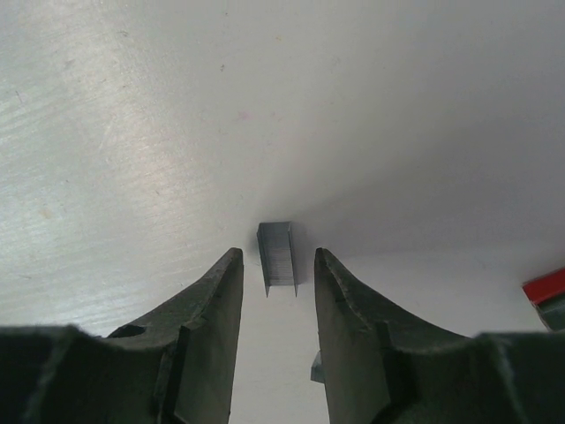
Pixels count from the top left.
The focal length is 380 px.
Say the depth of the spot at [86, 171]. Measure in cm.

14.8 centimeters.

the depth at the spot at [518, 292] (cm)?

15.2 centimeters.

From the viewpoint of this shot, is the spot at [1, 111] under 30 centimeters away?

Yes.

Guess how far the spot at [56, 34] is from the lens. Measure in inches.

4.9 inches.

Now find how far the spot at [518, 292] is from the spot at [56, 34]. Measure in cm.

19.5 centimeters.

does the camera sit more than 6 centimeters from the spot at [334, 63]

Yes.

